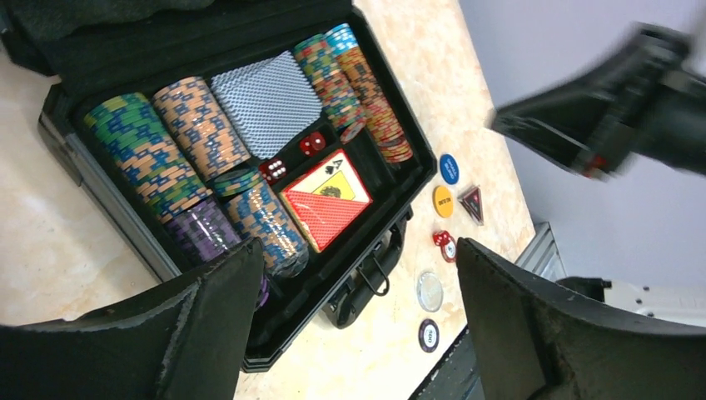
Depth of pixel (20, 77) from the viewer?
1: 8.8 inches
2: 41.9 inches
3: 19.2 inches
1
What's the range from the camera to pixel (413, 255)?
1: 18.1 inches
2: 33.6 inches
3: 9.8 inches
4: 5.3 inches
1
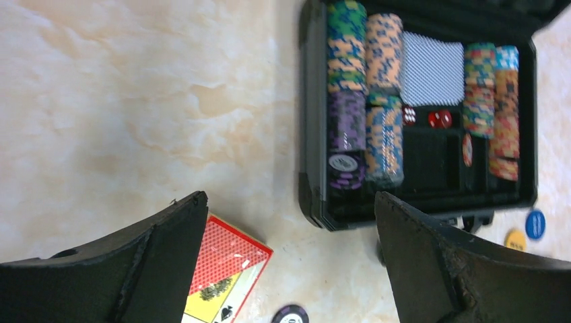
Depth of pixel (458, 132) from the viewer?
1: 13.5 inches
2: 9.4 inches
1
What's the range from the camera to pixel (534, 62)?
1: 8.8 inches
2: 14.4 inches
2
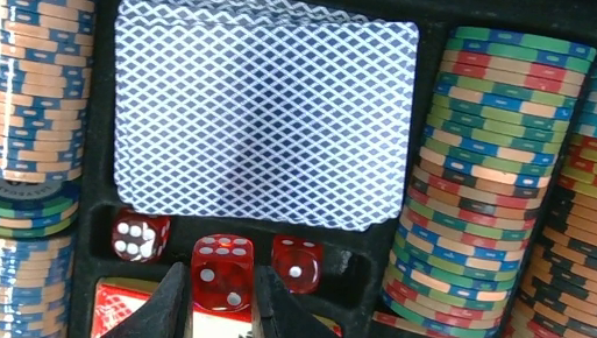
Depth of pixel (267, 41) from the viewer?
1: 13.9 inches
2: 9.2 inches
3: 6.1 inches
3
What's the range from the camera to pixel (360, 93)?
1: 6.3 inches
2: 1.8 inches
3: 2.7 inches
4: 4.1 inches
1
